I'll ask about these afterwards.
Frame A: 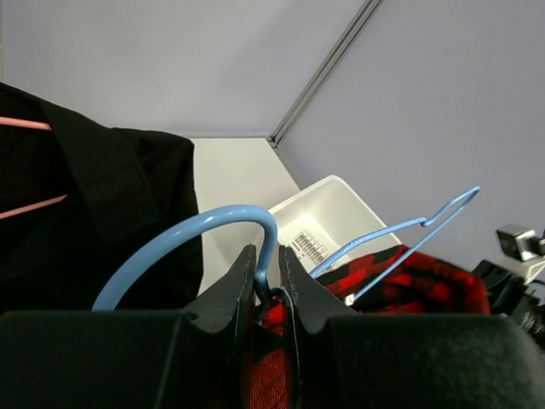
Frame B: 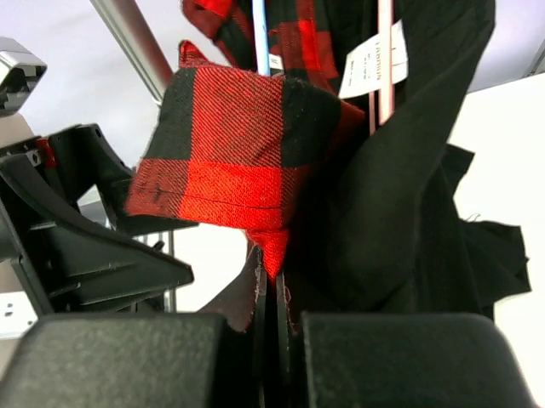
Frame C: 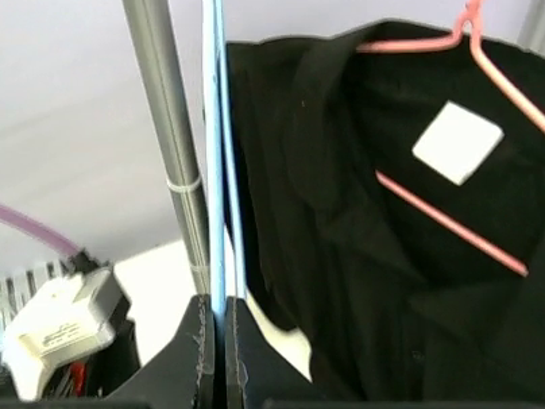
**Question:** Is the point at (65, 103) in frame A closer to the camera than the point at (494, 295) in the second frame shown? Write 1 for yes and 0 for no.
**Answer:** 0

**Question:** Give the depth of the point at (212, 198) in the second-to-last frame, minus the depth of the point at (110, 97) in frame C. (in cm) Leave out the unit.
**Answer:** -46.2

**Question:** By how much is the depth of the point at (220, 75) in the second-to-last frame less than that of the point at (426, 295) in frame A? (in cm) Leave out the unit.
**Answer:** 31.6

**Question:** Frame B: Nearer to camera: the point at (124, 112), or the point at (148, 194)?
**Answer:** point at (148, 194)

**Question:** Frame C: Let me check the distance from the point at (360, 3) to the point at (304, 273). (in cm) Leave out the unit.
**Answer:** 34.1

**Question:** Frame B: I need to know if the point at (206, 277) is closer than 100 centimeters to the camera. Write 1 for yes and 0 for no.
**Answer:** 1

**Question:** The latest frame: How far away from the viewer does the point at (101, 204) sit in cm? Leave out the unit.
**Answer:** 67.4

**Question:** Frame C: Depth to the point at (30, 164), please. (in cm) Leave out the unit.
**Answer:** 58.1

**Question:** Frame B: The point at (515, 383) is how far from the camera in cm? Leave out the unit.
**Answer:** 2.9

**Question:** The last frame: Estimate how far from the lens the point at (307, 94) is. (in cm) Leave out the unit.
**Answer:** 32.5

